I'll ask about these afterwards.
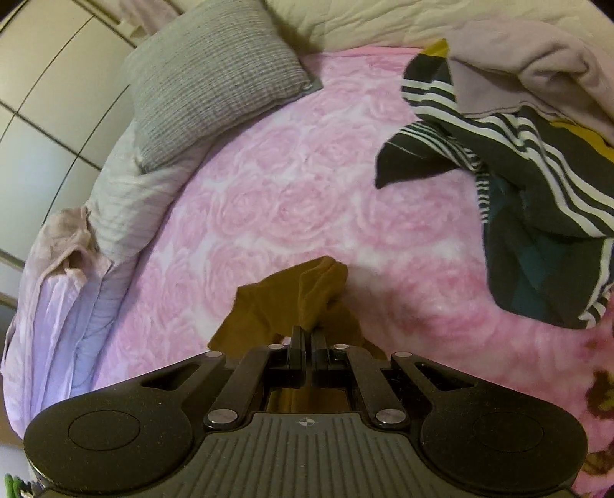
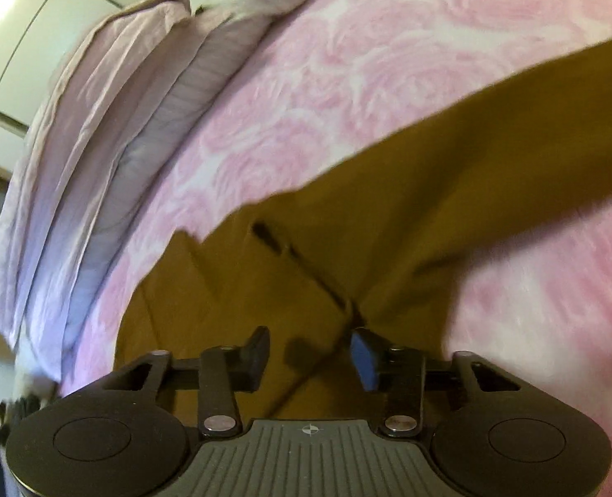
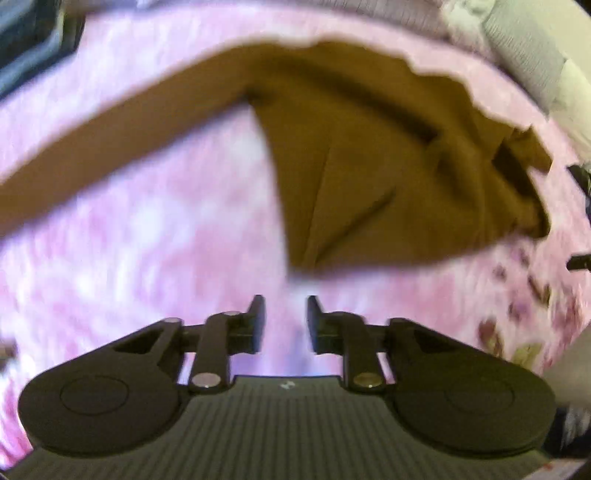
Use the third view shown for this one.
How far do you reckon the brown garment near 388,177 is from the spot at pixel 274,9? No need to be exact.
Somewhere around 452 mm.
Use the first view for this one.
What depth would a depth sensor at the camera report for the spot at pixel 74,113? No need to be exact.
I'd say 1191 mm.
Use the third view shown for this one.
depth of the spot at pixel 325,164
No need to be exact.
It's 245 mm away.
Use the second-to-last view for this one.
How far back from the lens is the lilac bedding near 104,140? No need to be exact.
The lilac bedding near 104,140 sits about 358 mm away.
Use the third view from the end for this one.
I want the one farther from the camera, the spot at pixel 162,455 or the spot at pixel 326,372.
The spot at pixel 326,372 is further.
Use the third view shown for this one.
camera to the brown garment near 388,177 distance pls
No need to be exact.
Somewhere near 250 mm.
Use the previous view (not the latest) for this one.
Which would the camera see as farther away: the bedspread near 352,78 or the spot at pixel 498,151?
The more distant is the bedspread near 352,78.
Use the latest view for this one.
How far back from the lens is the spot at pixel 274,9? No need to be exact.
Estimated at 417 mm.
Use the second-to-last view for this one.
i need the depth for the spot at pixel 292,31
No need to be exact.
I'd say 328 mm.
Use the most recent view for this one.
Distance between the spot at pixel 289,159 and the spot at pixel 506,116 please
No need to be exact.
Best guess: 594 mm.
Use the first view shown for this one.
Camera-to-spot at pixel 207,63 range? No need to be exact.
The camera is 402 mm from the spot at pixel 207,63.
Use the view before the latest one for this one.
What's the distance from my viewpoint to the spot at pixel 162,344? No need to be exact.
Estimated at 268 mm.
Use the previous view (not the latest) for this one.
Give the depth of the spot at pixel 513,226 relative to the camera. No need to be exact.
Its depth is about 119 mm.
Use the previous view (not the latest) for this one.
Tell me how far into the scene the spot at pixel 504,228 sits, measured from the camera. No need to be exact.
I'd estimate 121 mm.
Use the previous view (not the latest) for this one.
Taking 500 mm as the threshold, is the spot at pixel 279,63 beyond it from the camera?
no
